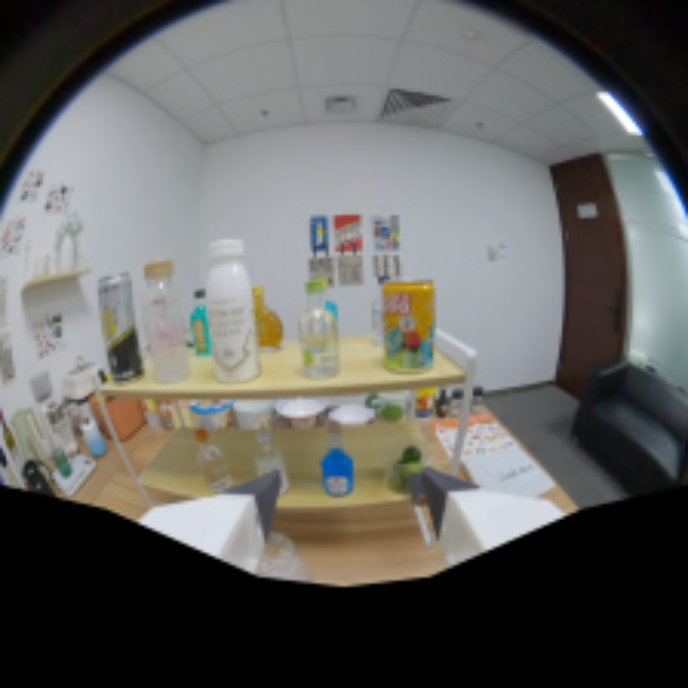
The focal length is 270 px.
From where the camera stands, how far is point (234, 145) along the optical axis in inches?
66.14

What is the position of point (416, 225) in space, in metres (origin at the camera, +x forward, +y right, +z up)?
(1.941, 0.575, 0.961)

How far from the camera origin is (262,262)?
1.96 m

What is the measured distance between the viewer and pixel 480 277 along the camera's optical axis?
2064mm

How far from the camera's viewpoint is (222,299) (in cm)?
24.3

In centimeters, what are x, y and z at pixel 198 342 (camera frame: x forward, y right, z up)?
(36.4, -22.1, 0.5)

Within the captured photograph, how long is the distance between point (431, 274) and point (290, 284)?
112.8 cm

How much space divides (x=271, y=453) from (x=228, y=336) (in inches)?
6.11

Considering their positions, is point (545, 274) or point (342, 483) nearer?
point (342, 483)

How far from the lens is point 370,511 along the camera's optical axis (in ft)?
1.48

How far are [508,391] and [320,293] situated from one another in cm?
272.7

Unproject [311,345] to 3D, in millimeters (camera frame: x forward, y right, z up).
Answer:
(261, -32, 0)

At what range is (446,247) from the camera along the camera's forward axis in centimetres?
199.2

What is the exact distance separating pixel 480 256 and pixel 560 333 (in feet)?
4.53

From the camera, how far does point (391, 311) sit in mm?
258

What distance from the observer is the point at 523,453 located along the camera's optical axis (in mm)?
519

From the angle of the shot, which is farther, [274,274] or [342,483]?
[274,274]

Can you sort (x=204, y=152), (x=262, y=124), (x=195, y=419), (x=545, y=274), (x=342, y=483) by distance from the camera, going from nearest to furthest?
1. (x=342, y=483)
2. (x=195, y=419)
3. (x=262, y=124)
4. (x=204, y=152)
5. (x=545, y=274)

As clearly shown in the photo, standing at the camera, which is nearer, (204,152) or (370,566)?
(370,566)

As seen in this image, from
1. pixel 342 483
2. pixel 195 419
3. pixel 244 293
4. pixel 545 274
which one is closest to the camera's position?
pixel 244 293

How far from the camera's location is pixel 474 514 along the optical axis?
6.9cm

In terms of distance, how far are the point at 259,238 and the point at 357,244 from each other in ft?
2.53

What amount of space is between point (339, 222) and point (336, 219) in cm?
3.5
